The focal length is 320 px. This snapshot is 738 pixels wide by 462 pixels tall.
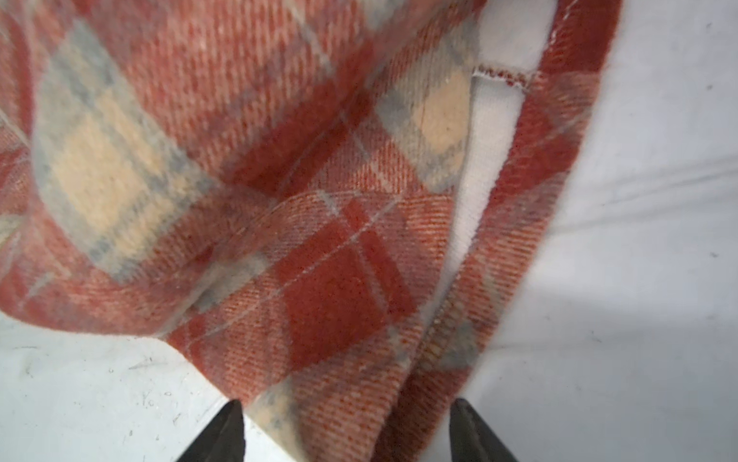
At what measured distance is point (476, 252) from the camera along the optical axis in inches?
4.66

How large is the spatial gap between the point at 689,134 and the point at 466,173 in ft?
0.20

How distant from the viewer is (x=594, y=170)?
4.34 inches

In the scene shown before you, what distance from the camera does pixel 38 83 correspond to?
0.232 ft

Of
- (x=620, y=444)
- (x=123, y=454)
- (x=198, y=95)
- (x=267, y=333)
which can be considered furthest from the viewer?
(x=123, y=454)

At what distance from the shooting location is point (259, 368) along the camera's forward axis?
0.404ft

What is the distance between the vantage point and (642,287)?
100mm

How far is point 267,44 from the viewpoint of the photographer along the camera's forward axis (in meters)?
0.07

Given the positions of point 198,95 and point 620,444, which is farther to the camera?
point 620,444

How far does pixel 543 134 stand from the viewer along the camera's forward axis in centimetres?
11.8

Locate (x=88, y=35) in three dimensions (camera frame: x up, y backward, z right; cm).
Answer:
(3.8, -6.3, -5.8)

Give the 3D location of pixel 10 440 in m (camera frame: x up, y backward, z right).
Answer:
(-0.136, -0.206, -0.249)

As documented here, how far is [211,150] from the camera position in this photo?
7.0 cm

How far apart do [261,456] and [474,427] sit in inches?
3.93

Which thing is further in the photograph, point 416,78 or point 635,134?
point 416,78

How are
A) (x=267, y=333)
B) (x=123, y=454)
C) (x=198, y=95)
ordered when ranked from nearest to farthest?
1. (x=198, y=95)
2. (x=267, y=333)
3. (x=123, y=454)

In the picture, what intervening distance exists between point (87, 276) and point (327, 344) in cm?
7.8

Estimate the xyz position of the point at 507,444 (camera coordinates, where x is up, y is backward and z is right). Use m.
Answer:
(-0.062, -0.105, 0.043)

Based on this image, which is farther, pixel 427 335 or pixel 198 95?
pixel 427 335

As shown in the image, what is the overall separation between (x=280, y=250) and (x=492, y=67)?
0.11 meters

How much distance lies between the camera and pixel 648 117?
10.7cm

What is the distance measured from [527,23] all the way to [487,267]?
0.09 meters

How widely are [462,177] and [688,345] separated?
77mm
